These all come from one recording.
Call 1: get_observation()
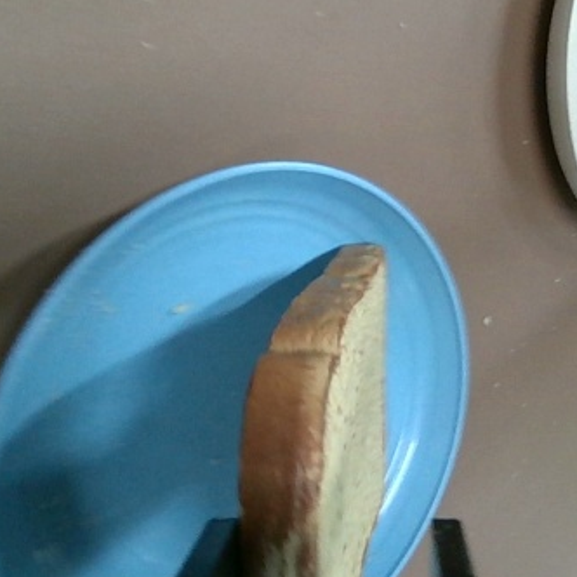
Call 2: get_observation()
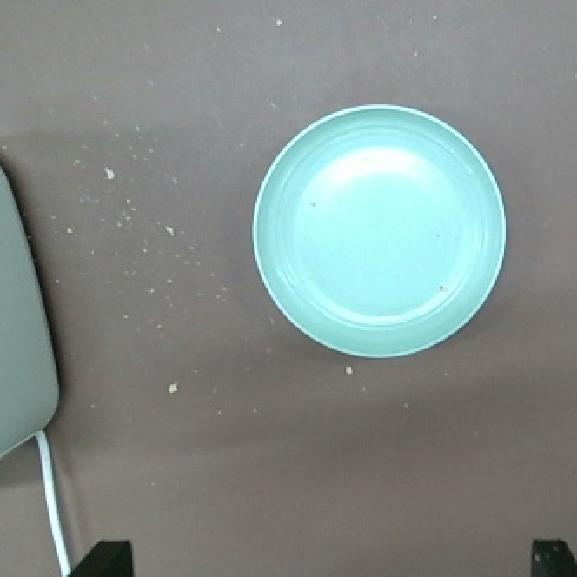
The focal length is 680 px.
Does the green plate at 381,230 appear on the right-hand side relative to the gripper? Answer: yes
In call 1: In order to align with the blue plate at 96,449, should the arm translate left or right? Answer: left
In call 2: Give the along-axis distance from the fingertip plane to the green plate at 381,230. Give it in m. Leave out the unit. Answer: 0.391
